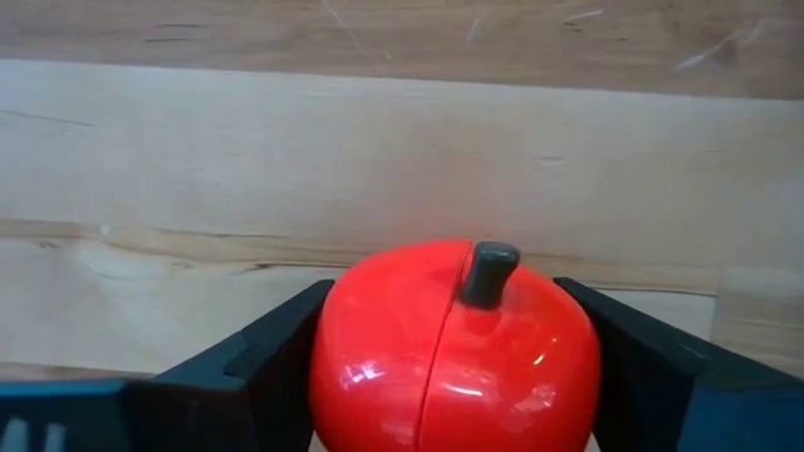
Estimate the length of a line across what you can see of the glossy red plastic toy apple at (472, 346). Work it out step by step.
Actual span ≈ 5.4 cm
Edges: (314, 346), (598, 346)
Apparent span = 598 - 314 = 284 px
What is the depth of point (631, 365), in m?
0.07
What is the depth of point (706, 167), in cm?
10.8
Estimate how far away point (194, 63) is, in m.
0.11
